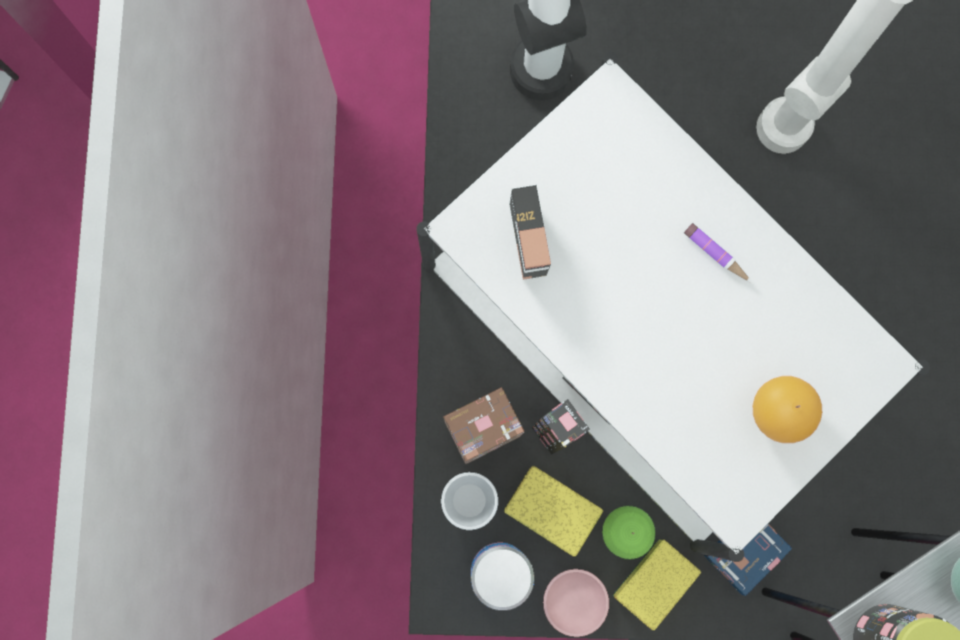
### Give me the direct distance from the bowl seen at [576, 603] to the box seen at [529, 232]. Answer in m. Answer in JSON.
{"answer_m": 0.50}

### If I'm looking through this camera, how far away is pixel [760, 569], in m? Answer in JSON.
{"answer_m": 1.38}

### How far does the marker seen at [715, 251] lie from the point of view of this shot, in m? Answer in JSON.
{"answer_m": 1.24}

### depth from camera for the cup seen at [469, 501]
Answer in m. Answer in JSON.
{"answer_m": 1.41}

